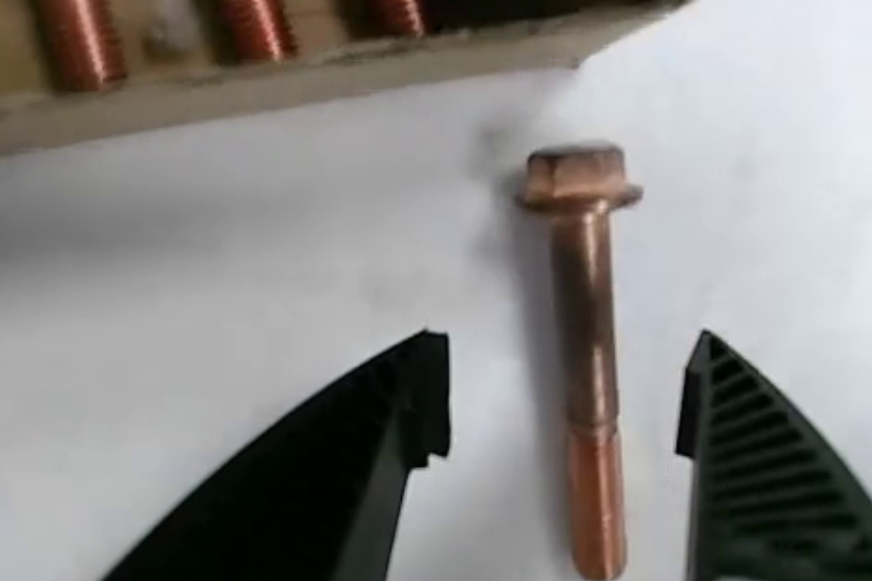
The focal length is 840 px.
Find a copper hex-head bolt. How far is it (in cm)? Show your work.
Pixel: (585, 332)
Edges: (580, 148), (580, 574)
Apparent size = 574 - 148 = 426 px
True size ≈ 7.7 cm
Distance = focal length × true size / apparent size = 840 × 7.7 / 426 = 15.2 cm
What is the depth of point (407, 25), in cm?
14.0
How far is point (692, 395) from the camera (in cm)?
12.1
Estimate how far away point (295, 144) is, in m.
0.148
